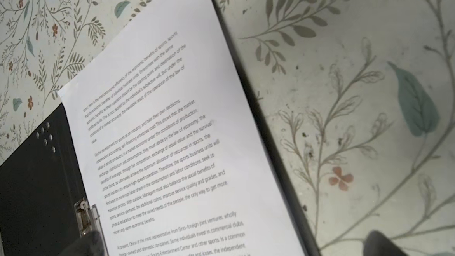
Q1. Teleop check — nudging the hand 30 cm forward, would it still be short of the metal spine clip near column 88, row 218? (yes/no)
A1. no

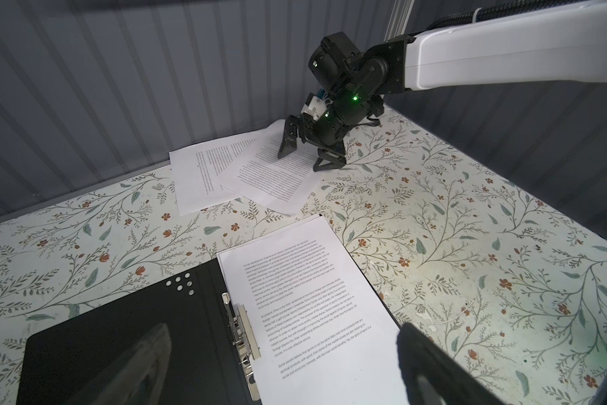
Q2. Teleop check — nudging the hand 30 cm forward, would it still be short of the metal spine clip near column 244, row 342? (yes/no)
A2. no

